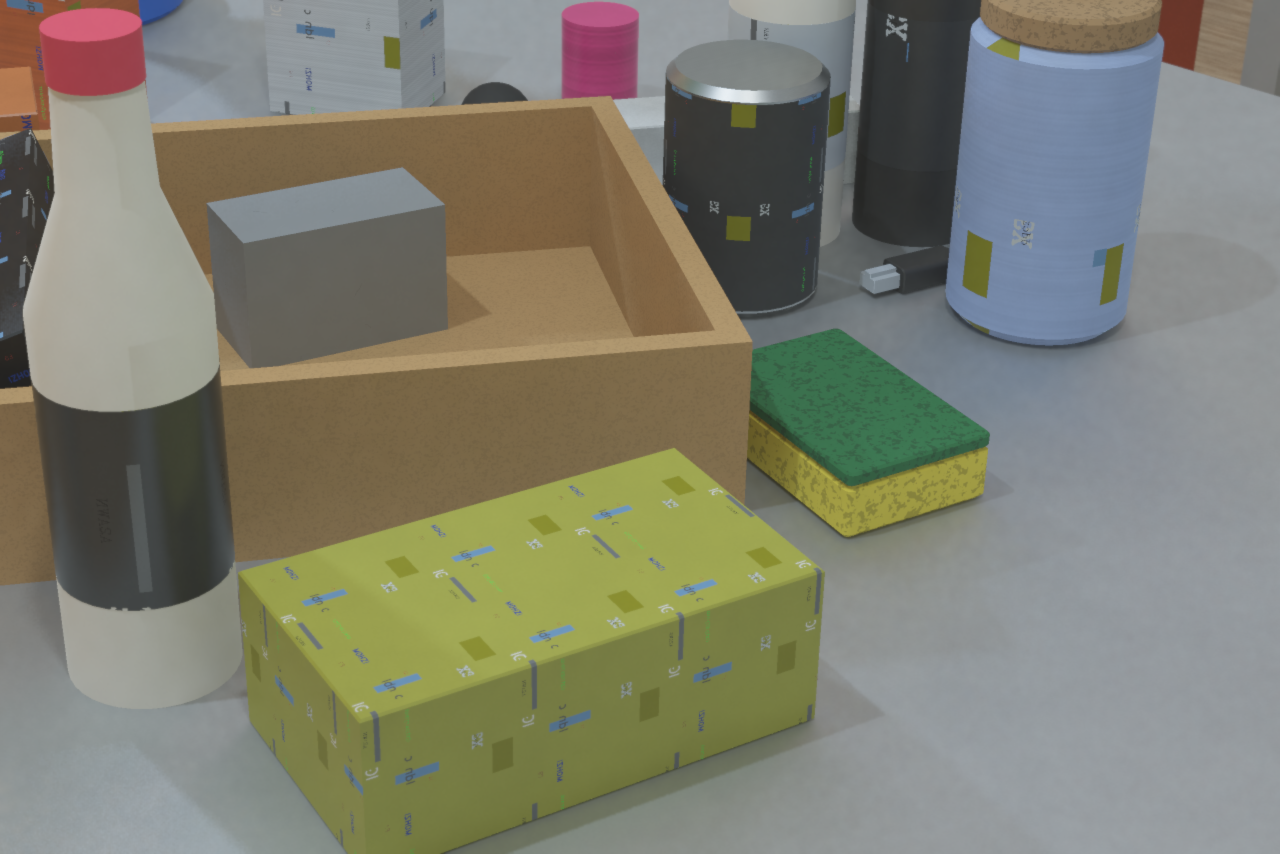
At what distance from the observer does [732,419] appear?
2.811 feet

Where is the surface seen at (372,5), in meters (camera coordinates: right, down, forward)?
(-0.142, -0.223, 1.188)

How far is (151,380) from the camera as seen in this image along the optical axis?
2.300ft

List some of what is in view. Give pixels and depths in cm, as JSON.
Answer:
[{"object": "plug", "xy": [908, 271], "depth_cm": 104.7}, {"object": "cylinder", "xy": [599, 51], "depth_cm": 120.5}]

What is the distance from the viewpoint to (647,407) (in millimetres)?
846

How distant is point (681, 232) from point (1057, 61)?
6.89 inches

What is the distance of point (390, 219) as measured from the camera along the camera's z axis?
96.5 centimetres

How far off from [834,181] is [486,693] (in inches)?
18.80

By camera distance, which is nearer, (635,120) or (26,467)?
(26,467)

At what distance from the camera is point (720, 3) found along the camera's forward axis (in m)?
1.42

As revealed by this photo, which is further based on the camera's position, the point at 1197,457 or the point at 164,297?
the point at 1197,457

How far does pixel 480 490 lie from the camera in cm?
84.8

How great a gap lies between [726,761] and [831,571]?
12.4 cm

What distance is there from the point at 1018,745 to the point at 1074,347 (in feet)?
0.99

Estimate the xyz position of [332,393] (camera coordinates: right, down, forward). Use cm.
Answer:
(-11.2, -1.2, 81.4)

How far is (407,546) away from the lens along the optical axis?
0.74 m

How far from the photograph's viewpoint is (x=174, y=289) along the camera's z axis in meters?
0.70

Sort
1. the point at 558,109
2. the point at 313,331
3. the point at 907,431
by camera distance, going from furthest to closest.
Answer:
the point at 558,109
the point at 313,331
the point at 907,431
